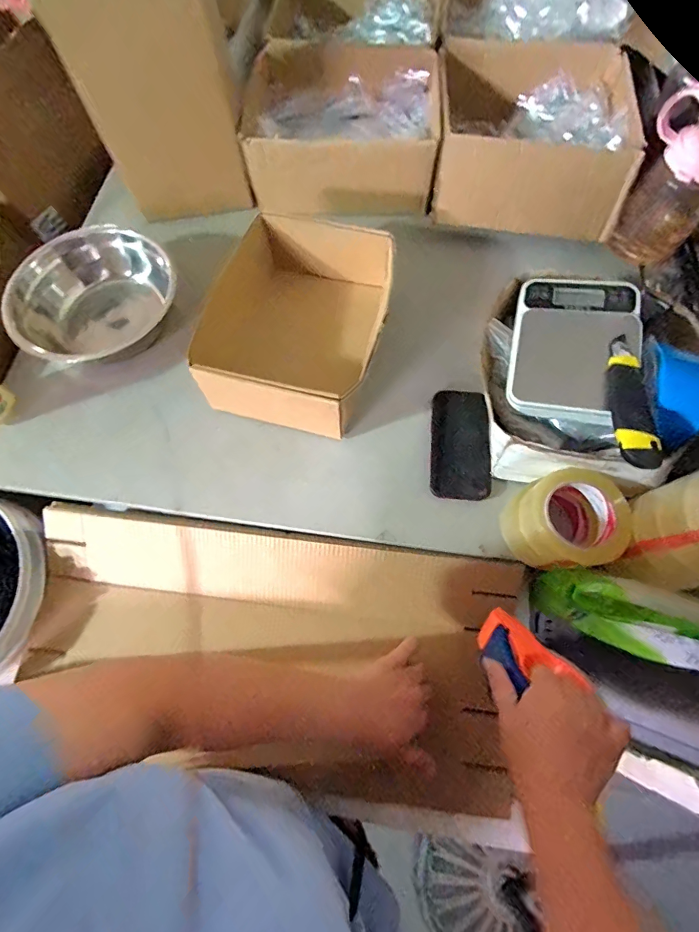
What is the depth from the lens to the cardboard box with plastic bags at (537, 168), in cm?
70.5
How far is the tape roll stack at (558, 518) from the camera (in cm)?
50.2
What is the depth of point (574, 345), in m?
0.511
